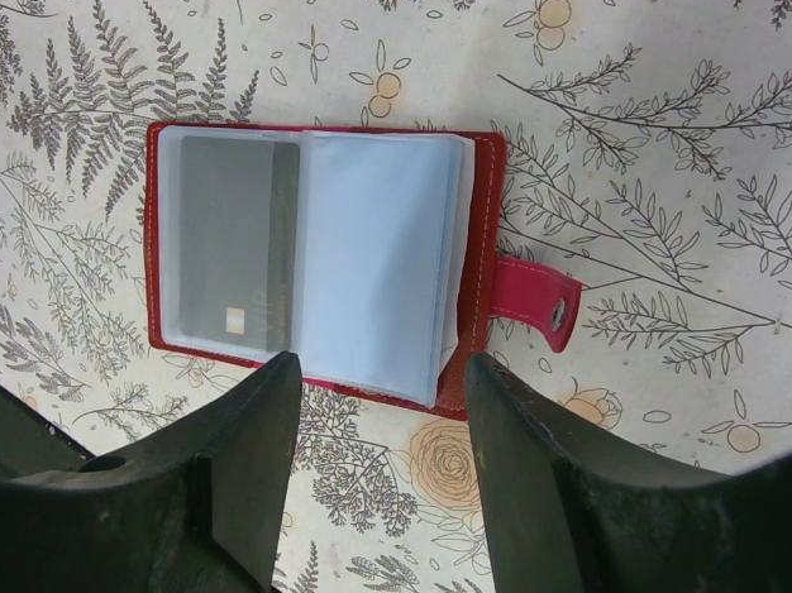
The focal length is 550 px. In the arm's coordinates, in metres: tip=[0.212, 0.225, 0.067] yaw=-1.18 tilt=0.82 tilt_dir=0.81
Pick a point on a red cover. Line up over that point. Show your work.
Red cover: at (478, 271)
Where the gripper would land: (440, 328)
Offset right in the picture ≈ 0.013 m
Offset up in the picture ≈ 0.021 m
Picture right, in the arm's axes = (cos(yaw), sin(yaw)) = (cos(-1.18), sin(-1.18)) = (0.381, -0.925)
Picture up, in the arm's axes = (-sin(yaw), cos(yaw)) = (0.925, 0.381)
Move = offset right * picture right + offset up * picture up = 0.013 * (0.381, -0.925) + 0.021 * (0.925, 0.381) = (0.024, -0.004) m
Goal = tip + move = (0.212, 0.225) + (0.024, -0.004) = (0.236, 0.221) m
Distance to move = sqrt(0.024^2 + (-0.004)^2) = 0.024 m
Lined up to begin with (within 0.02 m)? 0.024 >= 0.02, so no
